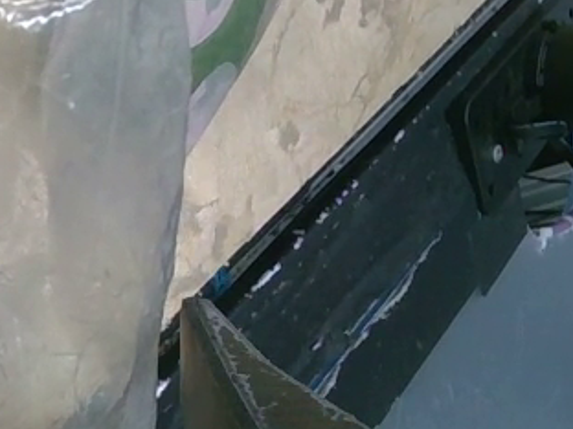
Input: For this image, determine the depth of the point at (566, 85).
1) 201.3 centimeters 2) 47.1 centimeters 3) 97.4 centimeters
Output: 2
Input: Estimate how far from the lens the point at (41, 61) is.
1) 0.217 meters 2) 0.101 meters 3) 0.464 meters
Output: 1
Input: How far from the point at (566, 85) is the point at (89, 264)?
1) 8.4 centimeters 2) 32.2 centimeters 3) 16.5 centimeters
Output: 2
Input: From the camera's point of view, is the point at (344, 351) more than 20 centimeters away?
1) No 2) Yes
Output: 2
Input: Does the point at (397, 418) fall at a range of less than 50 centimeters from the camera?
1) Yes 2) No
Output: 1
